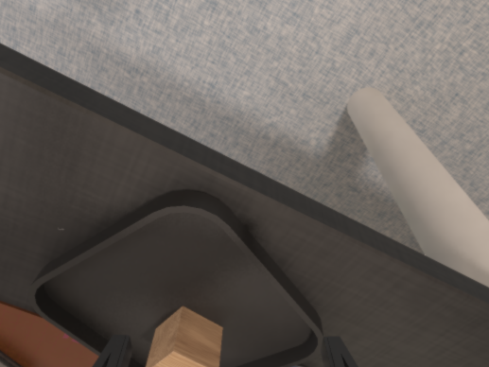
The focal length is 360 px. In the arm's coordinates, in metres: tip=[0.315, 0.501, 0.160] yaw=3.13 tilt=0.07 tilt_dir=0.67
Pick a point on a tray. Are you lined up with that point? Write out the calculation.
Tray: at (174, 280)
Spot straight below the gripper: (238, 196)
Offset right in the picture ~ -0.044 m
Offset up in the picture ~ -0.071 m
Picture right, in the arm's axes = (cos(yaw), sin(yaw)) = (cos(3.13), sin(3.13)) = (-1.000, 0.012)
Picture up, in the arm's axes = (-sin(yaw), cos(yaw)) = (-0.012, -1.000)
Move = offset right * picture right + offset up * picture up = -0.044 * (-1.000, 0.012) + (-0.071) * (-0.012, -1.000) = (0.045, 0.070) m
Target = tip + move = (0.315, 0.501) + (0.045, 0.070) = (0.360, 0.571) m
Distance to move = sqrt(0.045**2 + 0.070**2) = 0.083 m
Lined up (within 0.02 m)? 0.083 >= 0.02, so no
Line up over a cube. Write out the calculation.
Cube: at (184, 351)
Spot straight below the gripper: (238, 196)
Offset right in the picture ~ -0.033 m
Offset up in the picture ~ -0.102 m
Picture right, in the arm's axes = (cos(yaw), sin(yaw)) = (cos(3.13), sin(3.13)) = (-1.000, 0.012)
Picture up, in the arm's axes = (-sin(yaw), cos(yaw)) = (-0.012, -1.000)
Move = offset right * picture right + offset up * picture up = -0.033 * (-1.000, 0.012) + (-0.102) * (-0.012, -1.000) = (0.034, 0.102) m
Target = tip + move = (0.315, 0.501) + (0.034, 0.102) = (0.349, 0.603) m
Distance to move = sqrt(0.034**2 + 0.102**2) = 0.108 m
Already lined up (within 0.02 m)? 0.108 >= 0.02, so no
